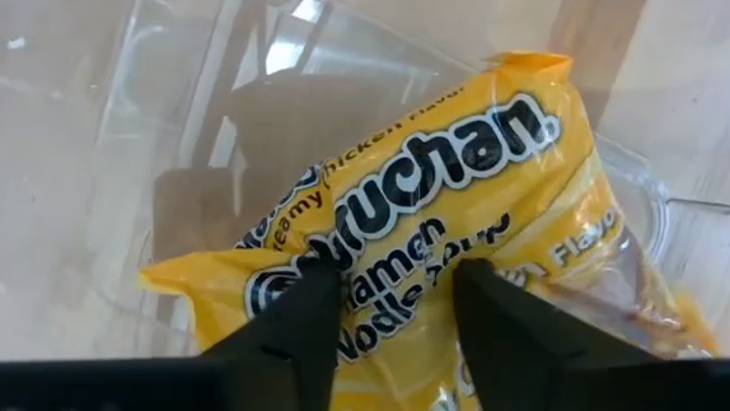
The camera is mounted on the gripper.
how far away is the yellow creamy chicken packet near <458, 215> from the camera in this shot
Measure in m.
Roughly 0.091 metres.
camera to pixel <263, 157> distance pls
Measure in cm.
Roughly 10.6 centimetres.
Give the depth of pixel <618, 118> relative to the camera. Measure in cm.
Roughly 11.6 centimetres.
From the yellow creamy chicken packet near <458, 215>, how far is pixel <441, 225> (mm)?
Roughly 4 millimetres.
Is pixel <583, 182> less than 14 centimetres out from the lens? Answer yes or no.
Yes.
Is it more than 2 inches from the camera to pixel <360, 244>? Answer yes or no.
Yes.
